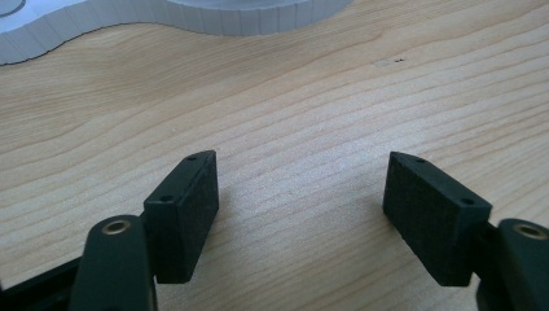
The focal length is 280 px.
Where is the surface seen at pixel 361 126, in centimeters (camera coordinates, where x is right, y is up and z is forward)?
(3.8, 1.3, 12.4)

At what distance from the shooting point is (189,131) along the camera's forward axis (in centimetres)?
12.3

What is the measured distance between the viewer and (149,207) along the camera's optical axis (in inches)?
2.46

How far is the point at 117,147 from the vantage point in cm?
11.8

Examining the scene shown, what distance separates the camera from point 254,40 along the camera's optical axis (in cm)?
15.2

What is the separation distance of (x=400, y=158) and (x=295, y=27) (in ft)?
0.34

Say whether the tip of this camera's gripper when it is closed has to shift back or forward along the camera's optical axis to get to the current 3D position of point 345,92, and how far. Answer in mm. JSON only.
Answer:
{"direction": "forward", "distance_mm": 21}

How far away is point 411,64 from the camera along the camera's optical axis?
0.472 feet

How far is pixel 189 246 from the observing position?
0.07 meters

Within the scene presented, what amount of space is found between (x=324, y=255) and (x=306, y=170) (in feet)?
0.11

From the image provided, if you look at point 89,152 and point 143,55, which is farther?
point 143,55

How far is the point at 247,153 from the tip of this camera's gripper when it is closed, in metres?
0.02

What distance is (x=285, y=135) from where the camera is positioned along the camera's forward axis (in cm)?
12.2

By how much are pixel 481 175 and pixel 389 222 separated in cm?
4.5

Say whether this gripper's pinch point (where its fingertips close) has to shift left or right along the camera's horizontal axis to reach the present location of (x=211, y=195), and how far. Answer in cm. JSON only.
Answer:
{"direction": "left", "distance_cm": 2.9}

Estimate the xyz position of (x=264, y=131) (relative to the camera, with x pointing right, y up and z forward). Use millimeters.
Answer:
(-4, 11, 123)

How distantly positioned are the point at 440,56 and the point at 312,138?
0.288 ft

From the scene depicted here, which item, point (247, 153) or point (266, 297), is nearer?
point (266, 297)

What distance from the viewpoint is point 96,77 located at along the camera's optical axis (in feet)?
0.46

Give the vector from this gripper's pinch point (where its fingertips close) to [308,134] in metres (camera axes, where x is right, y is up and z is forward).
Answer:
(0.005, 0.017, 0.008)

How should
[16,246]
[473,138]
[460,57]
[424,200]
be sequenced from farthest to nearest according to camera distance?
[460,57], [473,138], [16,246], [424,200]

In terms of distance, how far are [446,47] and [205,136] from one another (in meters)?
0.14

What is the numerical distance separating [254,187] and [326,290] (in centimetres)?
4.4

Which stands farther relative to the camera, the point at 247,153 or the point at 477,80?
the point at 477,80

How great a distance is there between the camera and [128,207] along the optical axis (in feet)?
0.34

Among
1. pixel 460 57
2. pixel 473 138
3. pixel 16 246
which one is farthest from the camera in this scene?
pixel 460 57

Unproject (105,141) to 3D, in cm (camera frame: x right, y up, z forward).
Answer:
(-7.3, 0.6, 12.0)
